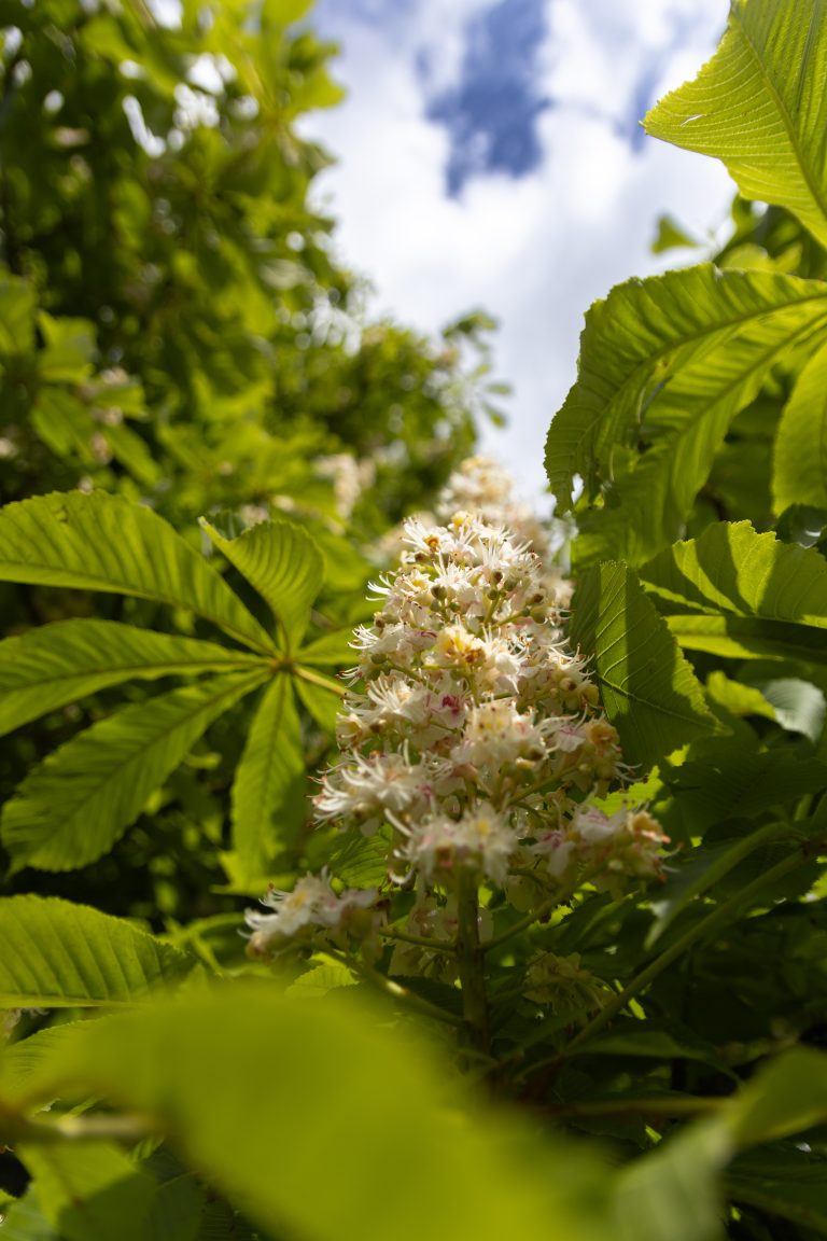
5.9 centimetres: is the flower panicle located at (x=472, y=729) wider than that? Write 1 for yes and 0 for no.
1
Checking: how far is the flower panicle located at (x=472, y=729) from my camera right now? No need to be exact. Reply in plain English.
Looks like 37 centimetres.
